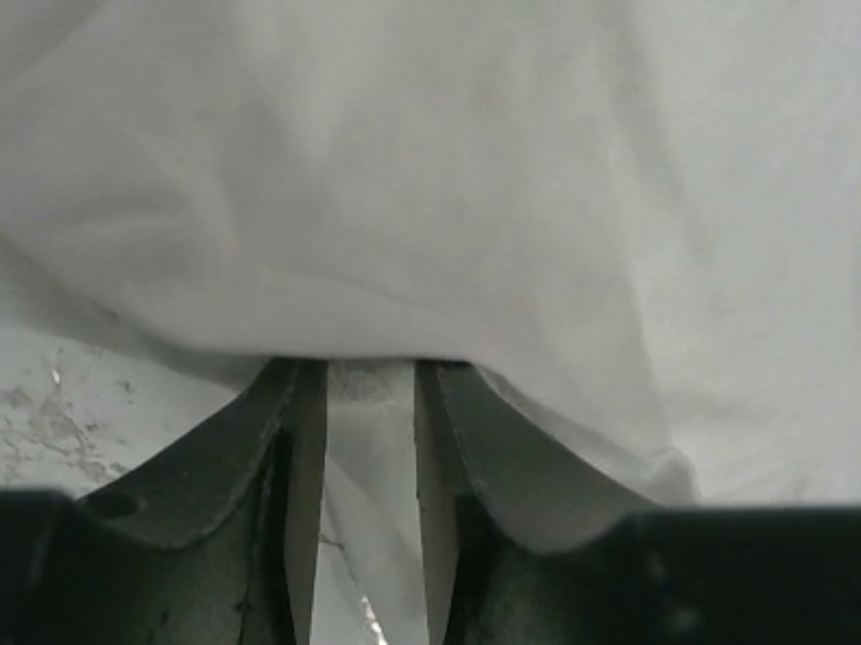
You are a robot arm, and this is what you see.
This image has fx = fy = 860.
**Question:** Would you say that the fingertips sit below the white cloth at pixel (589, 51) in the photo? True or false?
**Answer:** True.

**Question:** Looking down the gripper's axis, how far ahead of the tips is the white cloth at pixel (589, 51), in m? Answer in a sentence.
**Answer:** Along where the gripper points, the separation between its tips and the white cloth at pixel (589, 51) is 0.030 meters.

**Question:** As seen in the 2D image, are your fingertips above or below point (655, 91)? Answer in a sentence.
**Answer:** The fingertips appear below point (655, 91) in the 2D image.

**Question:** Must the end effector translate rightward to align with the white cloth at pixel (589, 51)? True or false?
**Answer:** True.

